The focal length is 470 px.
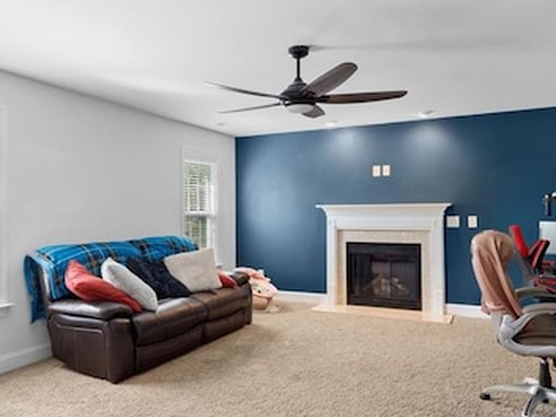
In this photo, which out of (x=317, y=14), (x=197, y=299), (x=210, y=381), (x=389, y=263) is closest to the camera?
(x=317, y=14)

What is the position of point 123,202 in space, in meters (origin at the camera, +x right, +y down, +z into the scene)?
(-1.70, -0.07, 5.07)

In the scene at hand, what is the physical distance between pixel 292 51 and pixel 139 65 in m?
1.24

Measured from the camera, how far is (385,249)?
20.8 ft

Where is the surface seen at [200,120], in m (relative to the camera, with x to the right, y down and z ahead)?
(-0.99, -1.11, 5.95)

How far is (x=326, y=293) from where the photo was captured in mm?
6641

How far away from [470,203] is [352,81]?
8.46 feet

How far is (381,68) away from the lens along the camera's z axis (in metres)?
3.92

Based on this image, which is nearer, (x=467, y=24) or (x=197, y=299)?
(x=467, y=24)

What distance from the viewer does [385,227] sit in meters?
6.30

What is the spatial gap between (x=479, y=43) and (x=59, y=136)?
3.58 metres

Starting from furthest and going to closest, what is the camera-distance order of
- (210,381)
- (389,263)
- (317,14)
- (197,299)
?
(389,263) > (197,299) > (210,381) > (317,14)

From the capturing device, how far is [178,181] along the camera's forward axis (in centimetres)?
601

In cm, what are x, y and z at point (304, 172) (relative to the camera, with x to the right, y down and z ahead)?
(37, -52, 685)

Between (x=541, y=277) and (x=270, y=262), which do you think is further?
(x=270, y=262)

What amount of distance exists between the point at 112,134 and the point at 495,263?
12.6ft

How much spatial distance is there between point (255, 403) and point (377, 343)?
187 centimetres

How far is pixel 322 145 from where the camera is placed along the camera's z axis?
22.1 ft

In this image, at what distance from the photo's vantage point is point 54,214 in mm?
4203

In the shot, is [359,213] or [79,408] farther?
[359,213]

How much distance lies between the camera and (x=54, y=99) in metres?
4.25

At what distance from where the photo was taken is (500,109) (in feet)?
18.5

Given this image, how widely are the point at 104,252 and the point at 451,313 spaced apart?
4197 mm
